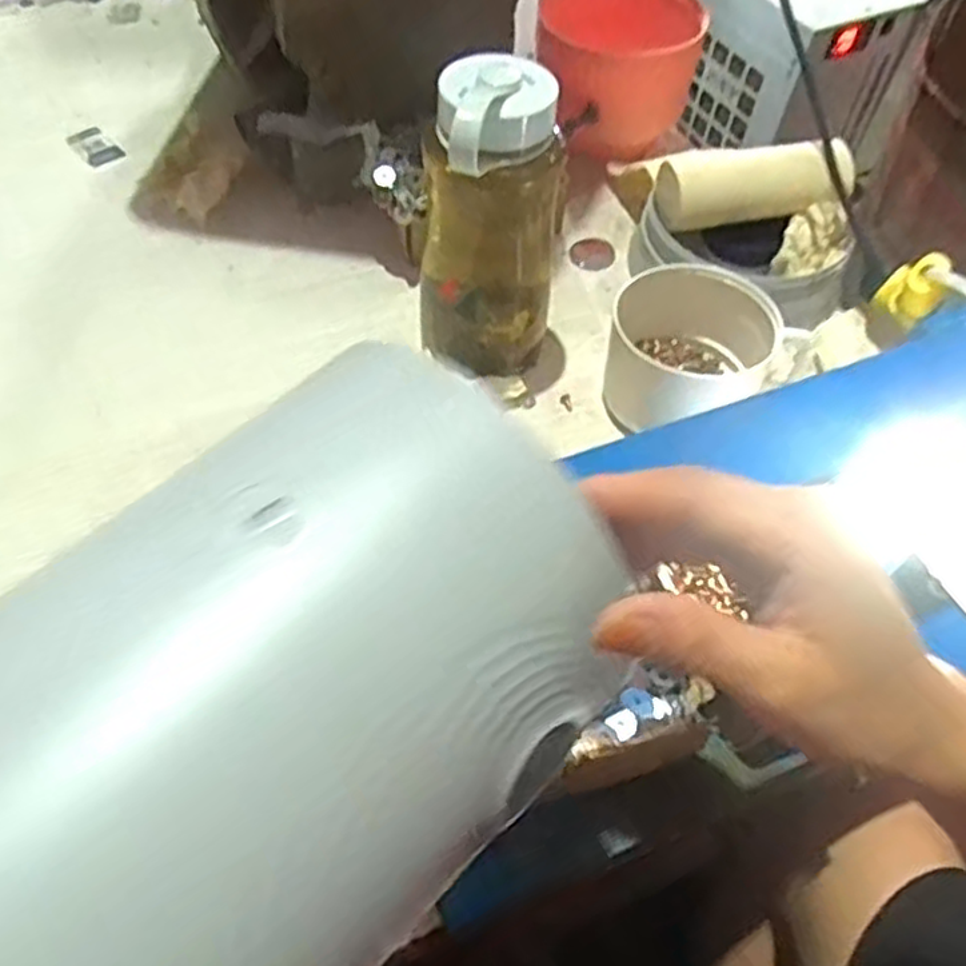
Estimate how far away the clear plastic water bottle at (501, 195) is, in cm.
54.2
